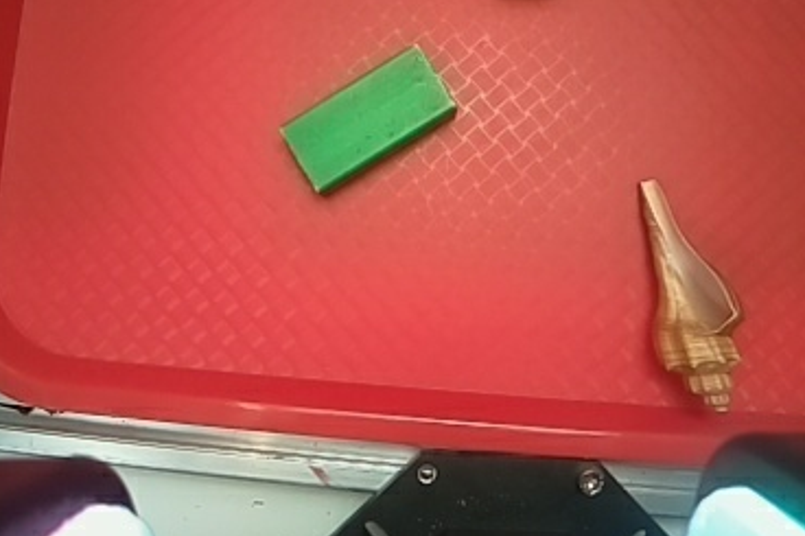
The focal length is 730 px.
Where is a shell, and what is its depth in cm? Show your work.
Pixel: (687, 296)
Edges: (658, 298), (728, 291)
Size in the image = √((728 − 658)² + (298 − 291)²) = 70 px
Actual size ≈ 2.6 cm
Distance = focal length × actual size / size in the image = 730 × 2.6 / 70 = 27.1 cm
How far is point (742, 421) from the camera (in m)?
0.272
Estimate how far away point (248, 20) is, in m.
0.294
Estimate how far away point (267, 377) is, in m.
0.284
